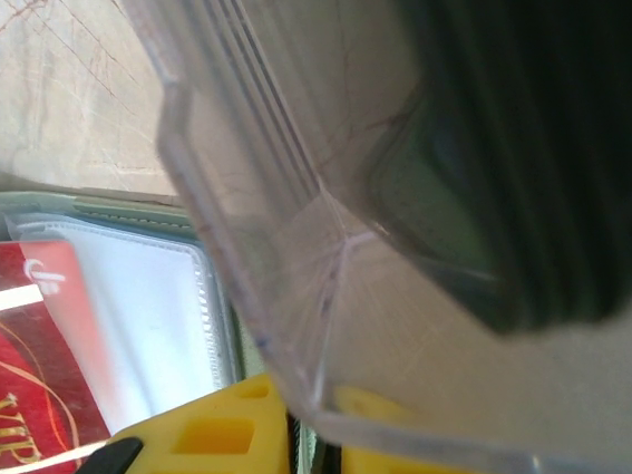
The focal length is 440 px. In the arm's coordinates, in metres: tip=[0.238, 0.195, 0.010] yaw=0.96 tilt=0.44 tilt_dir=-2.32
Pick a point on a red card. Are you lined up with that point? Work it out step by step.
Red card: pixel (29, 423)
Going straight down, the gripper lands at: (312, 389)
Offset right in the picture ≈ -0.086 m
Offset up in the picture ≈ -0.034 m
Picture right, in the arm's axes = (cos(yaw), sin(yaw)) = (cos(0.96), sin(0.96)) = (0.574, 0.819)
Picture up, in the arm's axes = (-sin(yaw), cos(yaw)) = (-0.819, 0.574)
Move = offset right × picture right + offset up × picture up = -0.086 × (0.574, 0.819) + (-0.034) × (-0.819, 0.574) = (-0.022, -0.090) m
Target = tip + move = (0.238, 0.195) + (-0.022, -0.090) = (0.216, 0.105) m
Distance to move = √((-0.022)² + (-0.090)²) = 0.093 m
Lined up (within 0.02 m)? 0.093 ≥ 0.02, so no
